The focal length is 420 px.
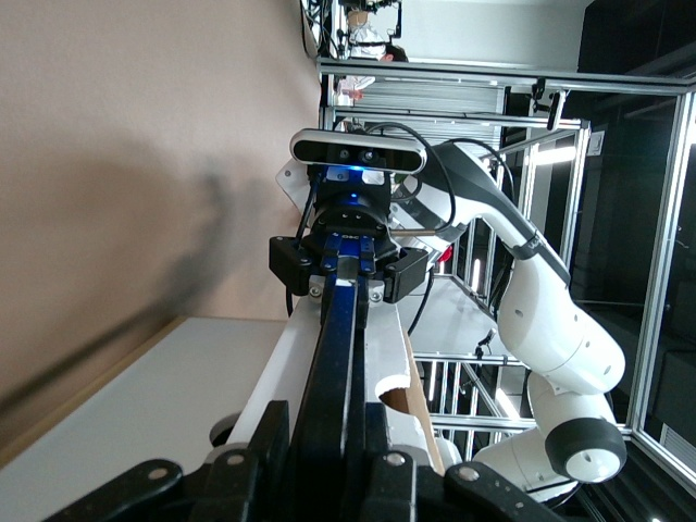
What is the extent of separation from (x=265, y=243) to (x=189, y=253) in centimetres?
32.1

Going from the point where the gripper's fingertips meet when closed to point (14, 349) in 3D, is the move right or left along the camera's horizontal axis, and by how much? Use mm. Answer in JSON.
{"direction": "left", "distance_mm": 151}

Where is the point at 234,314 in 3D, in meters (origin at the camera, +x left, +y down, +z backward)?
(0.156, 0.066, -0.562)

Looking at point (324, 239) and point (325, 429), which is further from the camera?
point (324, 239)

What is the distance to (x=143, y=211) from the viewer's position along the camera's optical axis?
314mm

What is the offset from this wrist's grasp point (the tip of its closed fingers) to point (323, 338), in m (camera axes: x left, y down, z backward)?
(0.001, -0.032, -0.008)

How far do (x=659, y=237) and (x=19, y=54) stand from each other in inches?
68.47

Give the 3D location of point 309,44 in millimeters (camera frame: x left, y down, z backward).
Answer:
(110, -581, -1099)

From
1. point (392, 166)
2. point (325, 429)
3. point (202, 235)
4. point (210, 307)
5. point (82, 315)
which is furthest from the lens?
point (210, 307)

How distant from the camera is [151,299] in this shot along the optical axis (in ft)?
1.100

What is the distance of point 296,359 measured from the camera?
0.669ft

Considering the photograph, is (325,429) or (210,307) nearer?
(325,429)

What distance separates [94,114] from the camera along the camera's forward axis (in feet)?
0.821

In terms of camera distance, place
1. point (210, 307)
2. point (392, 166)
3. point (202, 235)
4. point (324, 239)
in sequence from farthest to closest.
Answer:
1. point (210, 307)
2. point (202, 235)
3. point (392, 166)
4. point (324, 239)

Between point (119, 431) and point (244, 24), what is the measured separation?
50.8cm

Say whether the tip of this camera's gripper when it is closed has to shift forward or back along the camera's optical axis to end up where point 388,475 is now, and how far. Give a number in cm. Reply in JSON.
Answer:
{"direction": "back", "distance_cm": 5.9}

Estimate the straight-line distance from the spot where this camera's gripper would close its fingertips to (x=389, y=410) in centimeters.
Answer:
2.9

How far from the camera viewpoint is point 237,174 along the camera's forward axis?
1.778 feet

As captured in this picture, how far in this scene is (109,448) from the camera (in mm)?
202

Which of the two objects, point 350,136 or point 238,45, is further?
point 238,45

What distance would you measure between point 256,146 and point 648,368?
151.1 centimetres

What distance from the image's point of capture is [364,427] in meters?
0.139

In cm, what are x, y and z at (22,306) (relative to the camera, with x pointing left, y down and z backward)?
(16.1, 2.0, -20.4)

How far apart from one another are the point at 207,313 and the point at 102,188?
221 mm

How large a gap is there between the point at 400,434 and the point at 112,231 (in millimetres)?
228

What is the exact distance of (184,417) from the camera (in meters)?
0.226

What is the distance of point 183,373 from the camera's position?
27.4 centimetres
